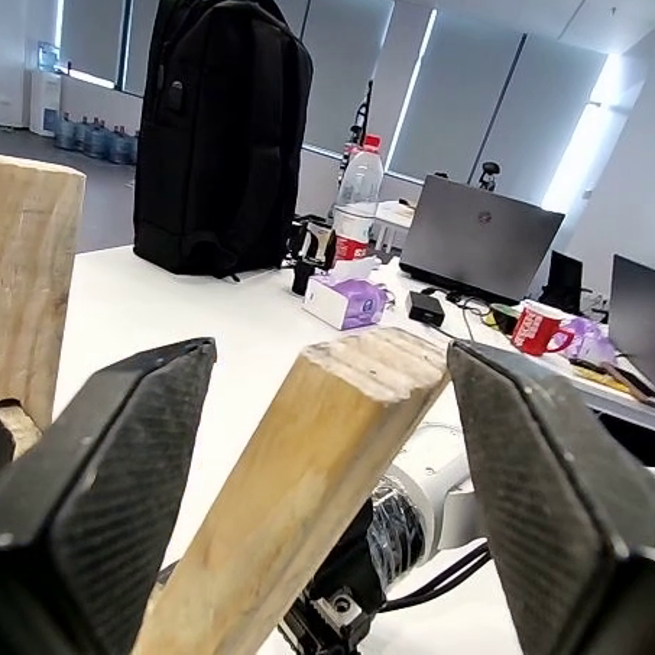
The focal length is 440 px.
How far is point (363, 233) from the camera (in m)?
0.849
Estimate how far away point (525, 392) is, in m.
0.068
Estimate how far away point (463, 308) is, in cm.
109.0
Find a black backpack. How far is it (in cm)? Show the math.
Pixel: (230, 70)
Endpoints: (142, 124), (301, 144)
Span in the image = sqrt((301 - 142)**2 + (144 - 124)**2) = 160 px
Actual span ~ 25.2 cm
Depth = focal length * actual span / span in the image = 440 * 25.2 / 160 = 69.3 cm
